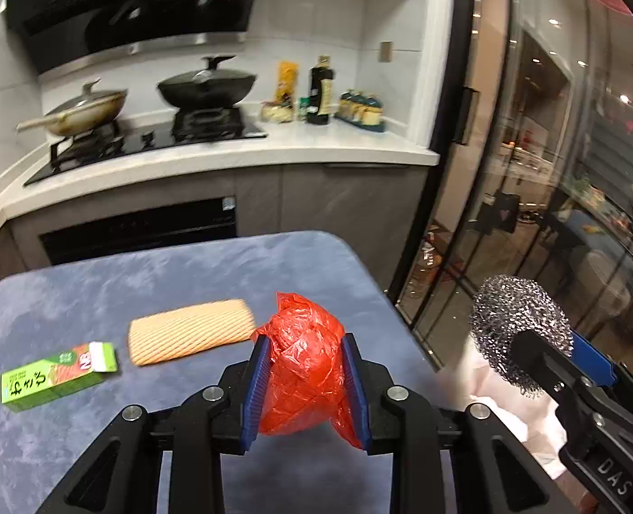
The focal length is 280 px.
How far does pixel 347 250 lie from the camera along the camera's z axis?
436mm

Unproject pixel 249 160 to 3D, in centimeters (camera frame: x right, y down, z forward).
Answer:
(-15.6, -22.8, 61.5)

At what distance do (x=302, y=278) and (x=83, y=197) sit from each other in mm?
577

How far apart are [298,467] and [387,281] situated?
3.366ft

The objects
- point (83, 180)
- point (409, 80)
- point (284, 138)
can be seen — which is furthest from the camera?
point (409, 80)

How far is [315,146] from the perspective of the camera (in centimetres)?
67.5

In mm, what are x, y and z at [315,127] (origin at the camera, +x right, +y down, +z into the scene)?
(1, -450, 888)

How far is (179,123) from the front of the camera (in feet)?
2.28

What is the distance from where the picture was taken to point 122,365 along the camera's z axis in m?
0.22

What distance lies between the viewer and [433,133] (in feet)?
2.71

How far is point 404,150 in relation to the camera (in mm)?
783

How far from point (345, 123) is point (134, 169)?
2.651 ft

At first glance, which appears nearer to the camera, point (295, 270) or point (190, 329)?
point (190, 329)

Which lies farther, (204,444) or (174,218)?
(174,218)

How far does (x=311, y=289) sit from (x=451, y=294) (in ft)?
2.54

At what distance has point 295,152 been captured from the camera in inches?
25.46

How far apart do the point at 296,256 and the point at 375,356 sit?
18.9cm

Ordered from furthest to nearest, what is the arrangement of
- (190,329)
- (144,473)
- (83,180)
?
(83,180), (190,329), (144,473)

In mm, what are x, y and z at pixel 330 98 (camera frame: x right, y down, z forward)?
(54, -562, 871)

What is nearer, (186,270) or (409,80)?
(186,270)

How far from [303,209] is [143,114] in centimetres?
78.9

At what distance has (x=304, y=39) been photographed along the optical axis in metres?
0.92

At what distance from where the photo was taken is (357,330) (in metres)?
0.31
